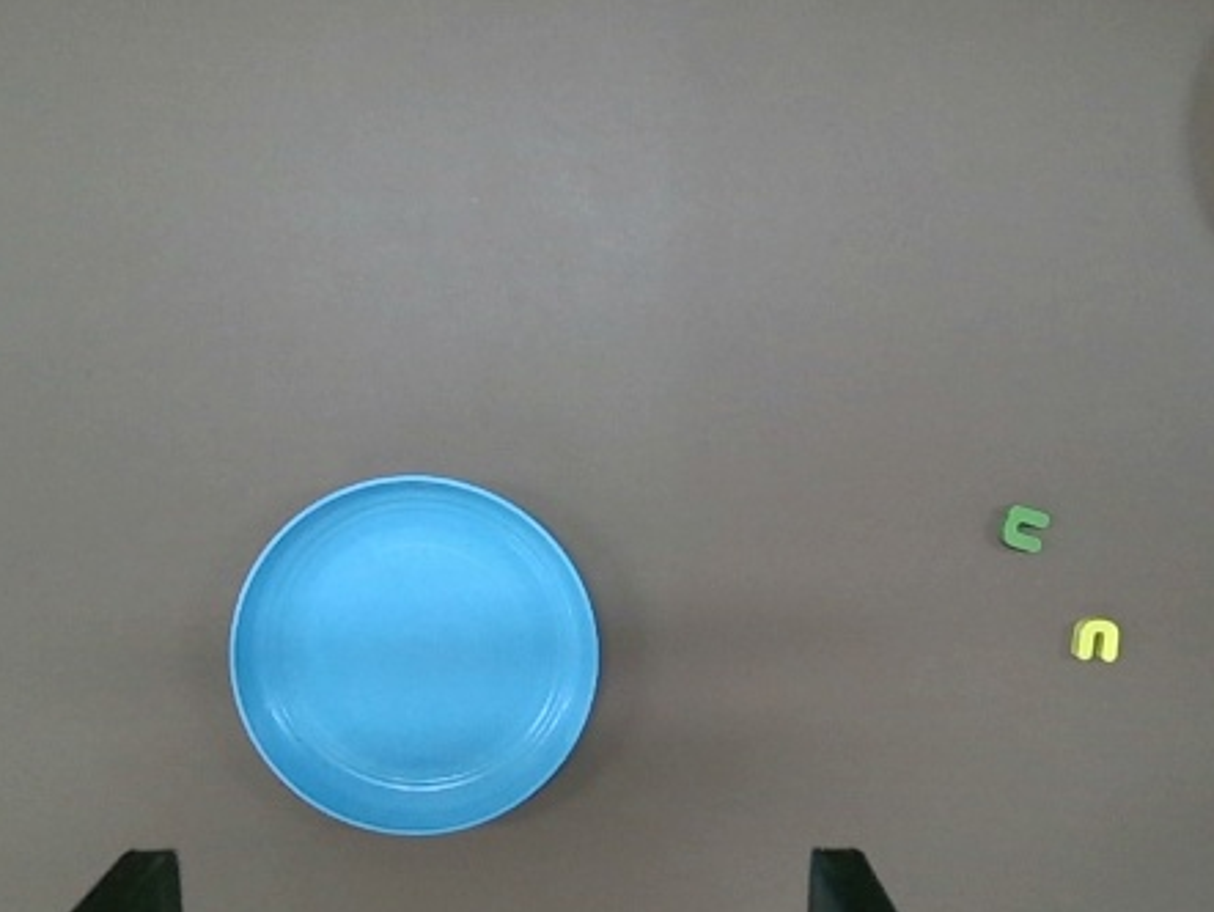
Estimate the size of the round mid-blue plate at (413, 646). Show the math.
Physical size ≈ 19.6 cm
Edges: (232, 655), (597, 655)
Apparent size = 597 − 232 = 365 px
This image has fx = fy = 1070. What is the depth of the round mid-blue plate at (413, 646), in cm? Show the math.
Depth = focal length × physical size ÷ apparent size = 1070 × 19.6 ÷ 365 = 57.5 cm
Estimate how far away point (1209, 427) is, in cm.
60.2
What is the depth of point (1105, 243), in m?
0.592
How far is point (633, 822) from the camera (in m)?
0.608
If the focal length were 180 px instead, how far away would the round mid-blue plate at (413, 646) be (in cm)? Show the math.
Depth = focal length × physical size ÷ apparent size = 180 × 19.6 ÷ 365 = 9.7 cm
